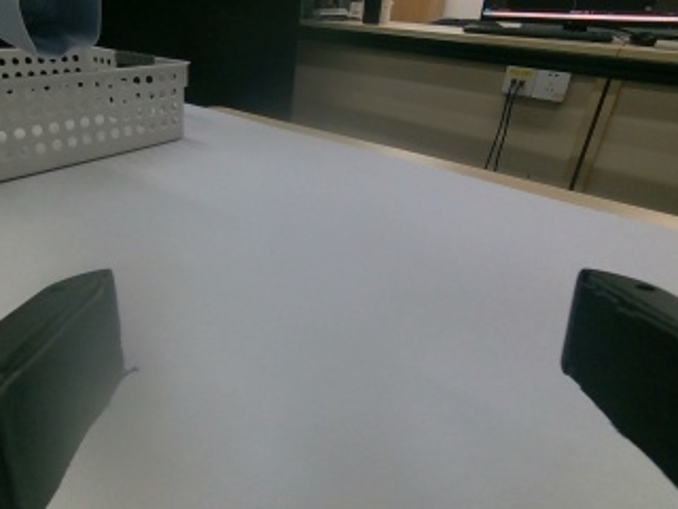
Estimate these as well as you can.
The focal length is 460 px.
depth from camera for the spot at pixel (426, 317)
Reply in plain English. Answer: Around 261 millimeters.
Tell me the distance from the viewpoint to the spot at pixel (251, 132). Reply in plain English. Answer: Roughly 555 millimeters from the viewpoint.
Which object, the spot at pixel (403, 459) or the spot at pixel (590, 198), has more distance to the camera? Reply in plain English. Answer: The spot at pixel (590, 198) sits farther back.
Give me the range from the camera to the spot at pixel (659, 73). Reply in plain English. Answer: It's roughly 1172 millimeters from the lens.
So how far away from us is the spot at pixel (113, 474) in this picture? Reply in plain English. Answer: The camera is 159 millimeters from the spot at pixel (113, 474).
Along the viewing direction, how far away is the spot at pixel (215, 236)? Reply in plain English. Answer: Around 320 millimeters.
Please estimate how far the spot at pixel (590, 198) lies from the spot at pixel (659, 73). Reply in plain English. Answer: Somewhere around 919 millimeters.
